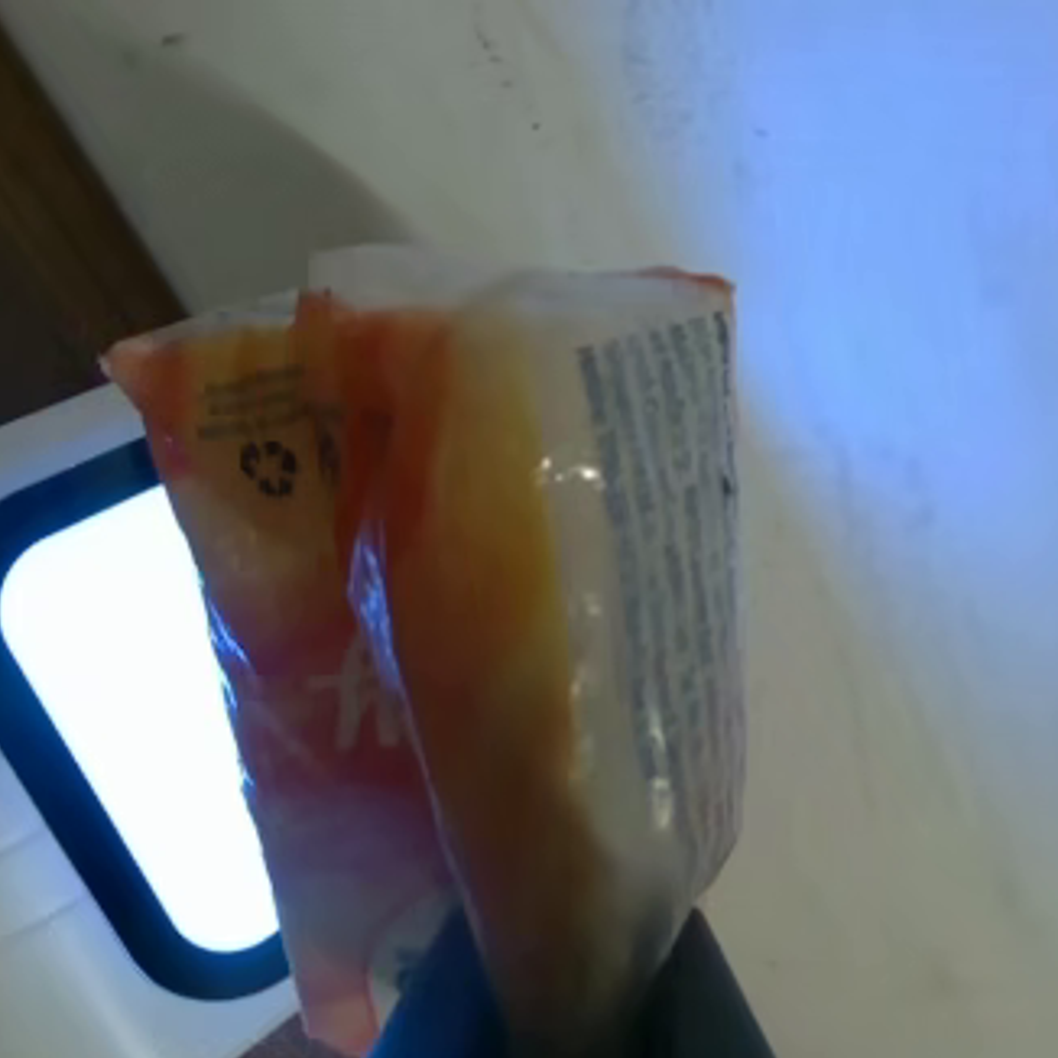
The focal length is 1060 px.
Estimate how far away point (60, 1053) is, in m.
0.134
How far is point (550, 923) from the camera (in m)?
0.076
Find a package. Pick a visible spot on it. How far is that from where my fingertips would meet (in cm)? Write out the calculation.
Where the fingertips would meet: at (556, 968), depth ≈ 9.5 cm
Package: at (507, 400), depth ≈ 6.9 cm
Ahead = object depth - fingertip depth = 6.9 - 9.5 = -2.6 cm
Right of the fingertips ≈ -0.3 cm
Down from the fingertips ≈ -4.7 cm
Straight-line distance = √(ahead² + right² + down²) = √((-2.6)² + (-0.3)² + (-4.7)²) = 5.4 cm
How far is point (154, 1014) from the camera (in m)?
0.138
